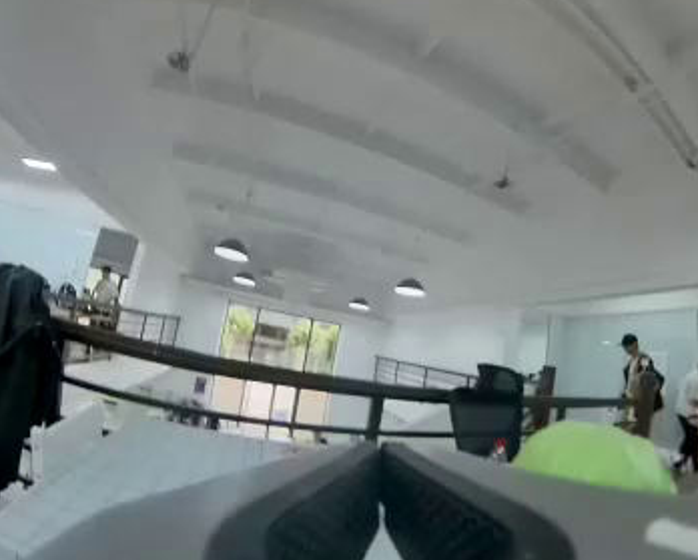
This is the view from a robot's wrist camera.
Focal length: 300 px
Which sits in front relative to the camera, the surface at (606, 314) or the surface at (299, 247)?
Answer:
the surface at (606, 314)
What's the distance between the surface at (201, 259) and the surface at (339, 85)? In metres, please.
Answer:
around 4.62 m
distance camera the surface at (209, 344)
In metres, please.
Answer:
around 5.90 m
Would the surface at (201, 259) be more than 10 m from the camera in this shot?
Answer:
no
